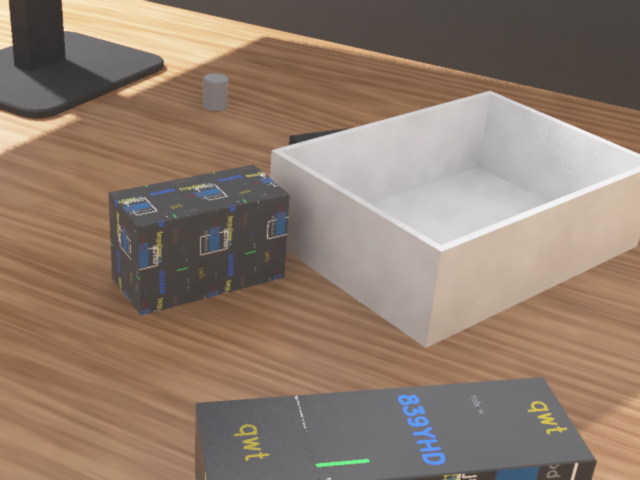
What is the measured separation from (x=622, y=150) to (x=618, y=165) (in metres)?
0.014

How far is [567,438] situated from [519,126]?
0.448m

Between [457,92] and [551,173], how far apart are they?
28.1 cm

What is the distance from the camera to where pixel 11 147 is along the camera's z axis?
90.6cm

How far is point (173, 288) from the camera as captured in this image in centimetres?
68.6

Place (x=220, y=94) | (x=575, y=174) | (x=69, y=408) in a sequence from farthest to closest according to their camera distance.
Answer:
(x=220, y=94), (x=575, y=174), (x=69, y=408)

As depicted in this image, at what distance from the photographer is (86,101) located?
39.82 inches

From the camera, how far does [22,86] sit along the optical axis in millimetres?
1014

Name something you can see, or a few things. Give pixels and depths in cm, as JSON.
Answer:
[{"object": "cylinder", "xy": [215, 92], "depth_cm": 100.6}]

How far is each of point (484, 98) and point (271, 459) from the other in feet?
1.731

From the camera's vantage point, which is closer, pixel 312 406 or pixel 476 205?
pixel 312 406

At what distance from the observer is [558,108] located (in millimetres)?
1100

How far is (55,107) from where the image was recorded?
38.34 inches

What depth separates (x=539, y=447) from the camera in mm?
482

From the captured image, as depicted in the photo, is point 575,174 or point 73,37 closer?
point 575,174

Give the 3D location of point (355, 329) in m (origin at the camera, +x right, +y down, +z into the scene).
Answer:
(0.026, 0.065, 0.687)

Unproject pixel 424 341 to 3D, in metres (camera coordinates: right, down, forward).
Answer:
(0.074, 0.072, 0.673)

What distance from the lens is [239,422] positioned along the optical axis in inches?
18.99
